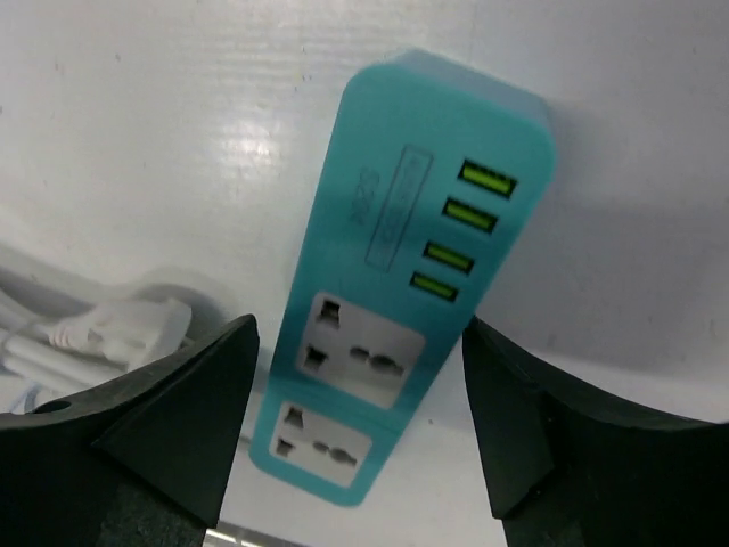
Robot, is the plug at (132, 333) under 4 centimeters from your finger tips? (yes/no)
No

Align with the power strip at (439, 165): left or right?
Right

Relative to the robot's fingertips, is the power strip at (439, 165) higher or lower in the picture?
Higher

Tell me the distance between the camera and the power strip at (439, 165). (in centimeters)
9.9 centimeters

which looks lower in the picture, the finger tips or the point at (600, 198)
The finger tips

